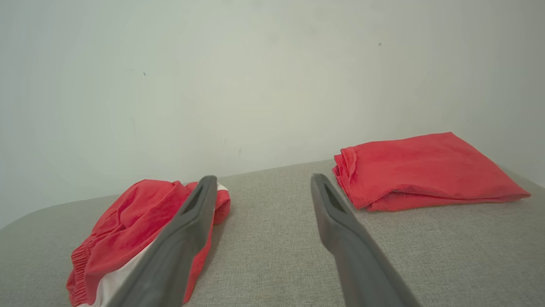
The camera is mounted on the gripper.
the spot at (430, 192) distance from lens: 28.9 cm.
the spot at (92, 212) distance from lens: 45.5 cm.
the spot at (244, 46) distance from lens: 58.7 cm.
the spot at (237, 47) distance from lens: 58.8 cm.
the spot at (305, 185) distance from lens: 39.7 cm.
